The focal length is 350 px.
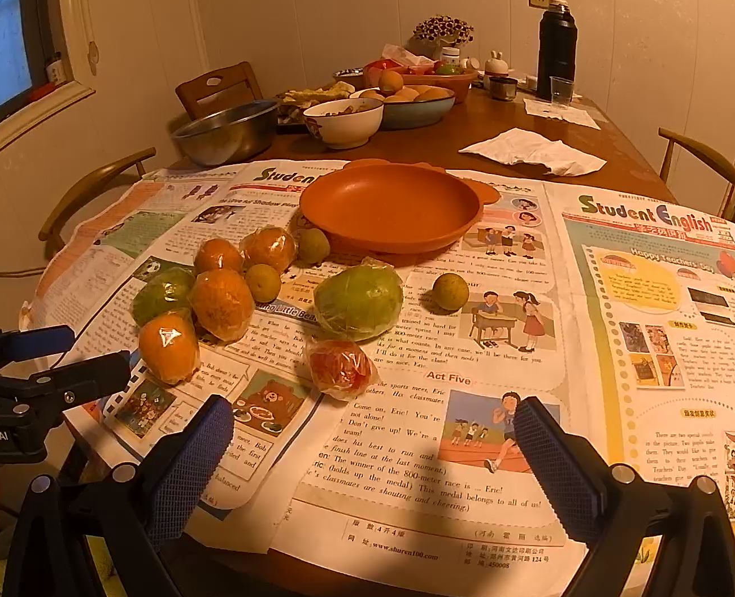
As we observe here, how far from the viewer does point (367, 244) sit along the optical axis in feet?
0.789

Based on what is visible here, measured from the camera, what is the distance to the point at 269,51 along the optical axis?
1.112 m

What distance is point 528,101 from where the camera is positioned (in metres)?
0.673

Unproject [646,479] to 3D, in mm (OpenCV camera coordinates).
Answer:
(142, 92, 115)

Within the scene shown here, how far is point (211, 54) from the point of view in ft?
3.723

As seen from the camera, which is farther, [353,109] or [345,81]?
[345,81]

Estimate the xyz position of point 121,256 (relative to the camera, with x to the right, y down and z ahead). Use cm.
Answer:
(-27.9, -4.8, 32.0)

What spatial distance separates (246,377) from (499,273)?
18.4cm

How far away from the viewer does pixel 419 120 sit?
0.493m

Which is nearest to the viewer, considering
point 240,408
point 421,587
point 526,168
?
point 421,587

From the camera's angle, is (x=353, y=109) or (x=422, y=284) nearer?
(x=422, y=284)

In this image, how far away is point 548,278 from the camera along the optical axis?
0.753 ft

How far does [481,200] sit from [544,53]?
75.1 cm

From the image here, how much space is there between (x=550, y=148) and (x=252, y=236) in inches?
16.71

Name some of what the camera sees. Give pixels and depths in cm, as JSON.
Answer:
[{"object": "black flask", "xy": [557, 56], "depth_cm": 61.3}, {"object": "empty orange plate", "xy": [390, 206], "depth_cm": 30.8}, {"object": "crumpled napkin", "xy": [536, 152], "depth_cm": 39.4}]

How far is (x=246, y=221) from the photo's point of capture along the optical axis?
324 millimetres

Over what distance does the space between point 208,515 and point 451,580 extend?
114 millimetres

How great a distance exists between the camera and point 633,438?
134 millimetres
